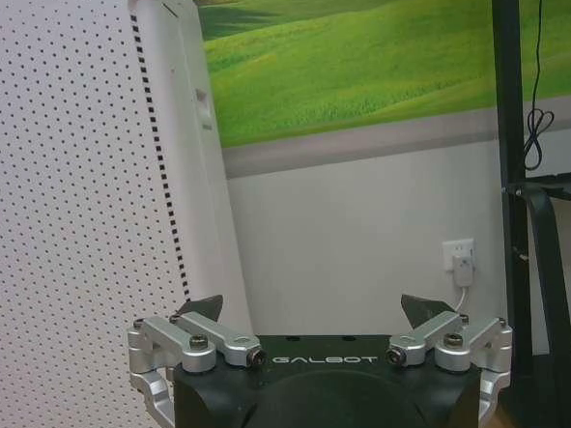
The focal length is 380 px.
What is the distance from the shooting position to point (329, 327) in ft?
3.572

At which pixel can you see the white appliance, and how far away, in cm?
[79, 218], 57.0 cm

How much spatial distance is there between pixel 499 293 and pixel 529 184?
14.26 inches

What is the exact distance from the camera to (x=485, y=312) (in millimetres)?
1048

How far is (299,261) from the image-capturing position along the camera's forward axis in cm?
106.2

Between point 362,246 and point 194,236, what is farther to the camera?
point 362,246

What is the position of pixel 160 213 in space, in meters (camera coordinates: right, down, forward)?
(-0.182, -0.002, 0.560)

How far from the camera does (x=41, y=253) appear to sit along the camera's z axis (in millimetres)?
585

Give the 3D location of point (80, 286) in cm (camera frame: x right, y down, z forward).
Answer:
(-31.6, 11.2, 58.9)

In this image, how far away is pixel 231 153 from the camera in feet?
3.338

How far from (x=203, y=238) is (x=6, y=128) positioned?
324 millimetres

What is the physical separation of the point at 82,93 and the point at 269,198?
1.859 ft

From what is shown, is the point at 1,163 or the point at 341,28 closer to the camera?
the point at 1,163

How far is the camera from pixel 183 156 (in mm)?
571

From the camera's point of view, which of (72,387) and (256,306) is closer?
(72,387)

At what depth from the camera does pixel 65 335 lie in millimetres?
607

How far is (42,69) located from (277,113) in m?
0.559

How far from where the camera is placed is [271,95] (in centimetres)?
98.2
